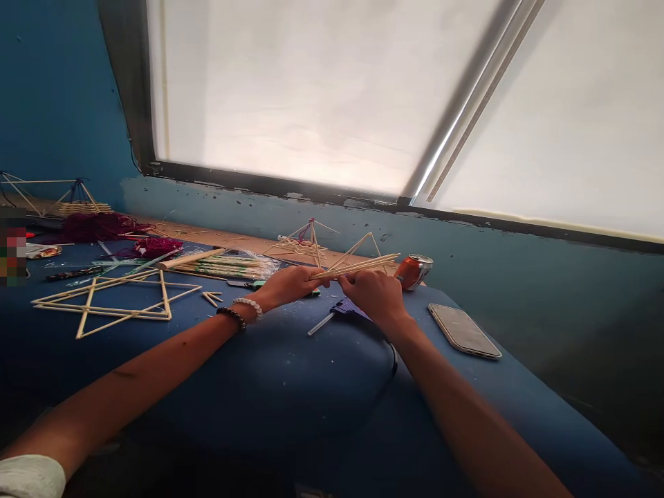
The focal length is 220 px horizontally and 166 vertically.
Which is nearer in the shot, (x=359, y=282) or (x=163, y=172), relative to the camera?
(x=359, y=282)

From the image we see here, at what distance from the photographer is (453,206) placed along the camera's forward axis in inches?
32.66

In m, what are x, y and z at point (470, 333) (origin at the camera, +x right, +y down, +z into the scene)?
(0.259, 0.215, 0.491)

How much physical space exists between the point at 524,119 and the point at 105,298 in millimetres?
1133

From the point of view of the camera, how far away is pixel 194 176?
0.723 meters

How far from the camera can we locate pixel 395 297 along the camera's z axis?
35.9 centimetres

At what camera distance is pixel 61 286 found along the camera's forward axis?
29.4 centimetres

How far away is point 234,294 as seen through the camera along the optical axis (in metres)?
0.406

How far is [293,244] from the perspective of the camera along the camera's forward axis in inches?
24.12

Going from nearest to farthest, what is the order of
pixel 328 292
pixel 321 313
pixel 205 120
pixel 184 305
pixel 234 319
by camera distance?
pixel 234 319 < pixel 184 305 < pixel 321 313 < pixel 328 292 < pixel 205 120

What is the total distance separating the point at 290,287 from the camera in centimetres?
33.5

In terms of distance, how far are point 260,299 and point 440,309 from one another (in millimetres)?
406

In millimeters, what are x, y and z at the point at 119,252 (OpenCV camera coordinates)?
(-525, 10, 449)

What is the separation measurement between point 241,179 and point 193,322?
2.160 ft

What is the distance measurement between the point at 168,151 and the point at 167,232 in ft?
1.280

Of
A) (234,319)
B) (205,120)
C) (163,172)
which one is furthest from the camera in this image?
(163,172)

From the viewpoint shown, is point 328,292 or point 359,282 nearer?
point 359,282

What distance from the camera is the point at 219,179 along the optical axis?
73.6 centimetres

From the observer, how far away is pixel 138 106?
61.0 cm

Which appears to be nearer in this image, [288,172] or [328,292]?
[328,292]

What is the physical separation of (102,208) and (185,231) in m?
0.289

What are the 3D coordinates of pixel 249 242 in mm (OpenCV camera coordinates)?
(-293, -33, 742)

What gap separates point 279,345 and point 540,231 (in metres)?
0.985
